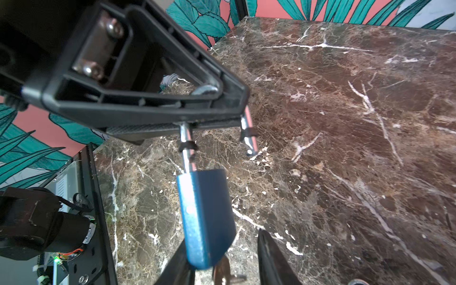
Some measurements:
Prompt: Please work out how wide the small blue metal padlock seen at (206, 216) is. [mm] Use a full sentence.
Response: The breadth of the small blue metal padlock seen at (206, 216) is about 23mm.

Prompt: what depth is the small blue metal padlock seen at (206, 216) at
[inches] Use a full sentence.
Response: In camera coordinates, the small blue metal padlock seen at (206, 216) has a depth of 2.5in.

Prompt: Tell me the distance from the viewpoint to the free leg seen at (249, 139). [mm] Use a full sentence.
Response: The z-distance from the camera to the free leg seen at (249, 139) is 75mm.

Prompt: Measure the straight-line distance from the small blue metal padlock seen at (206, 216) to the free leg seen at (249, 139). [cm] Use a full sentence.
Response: The direct distance between the small blue metal padlock seen at (206, 216) and the free leg seen at (249, 139) works out to 3.6cm.

